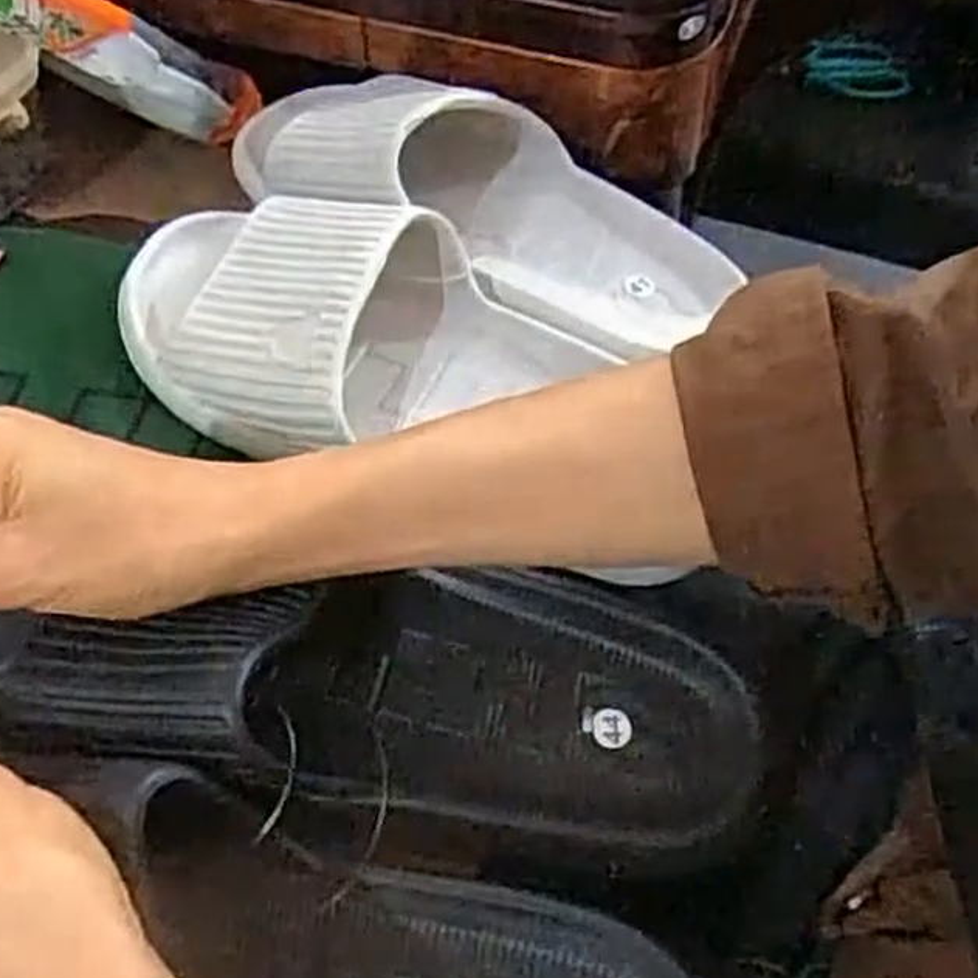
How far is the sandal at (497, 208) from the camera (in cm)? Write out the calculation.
Endpoints: (270, 104), (727, 299)
Actual span ≈ 21.5 cm
Apparent span = √((727 − 270)² + (299 − 104)²) = 497 px
Focal length ≈ 1120 px
Depth = focal length × actual span ÷ apparent span = 1120 × 21.5 ÷ 497 = 48.5 cm
